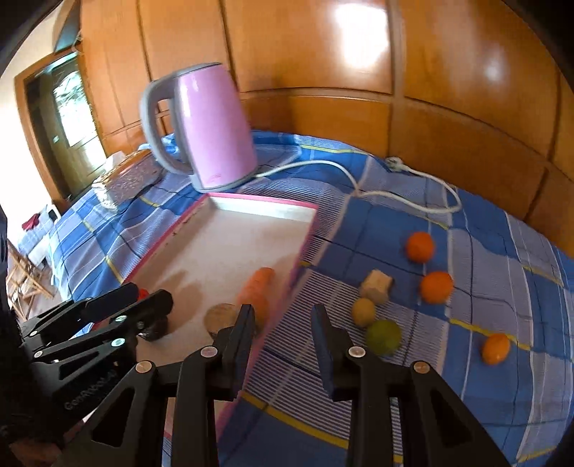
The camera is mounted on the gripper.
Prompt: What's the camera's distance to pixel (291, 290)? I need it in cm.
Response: 23.3 cm

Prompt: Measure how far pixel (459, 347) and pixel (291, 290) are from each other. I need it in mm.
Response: 201 mm

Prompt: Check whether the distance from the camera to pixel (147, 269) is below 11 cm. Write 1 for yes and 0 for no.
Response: 0

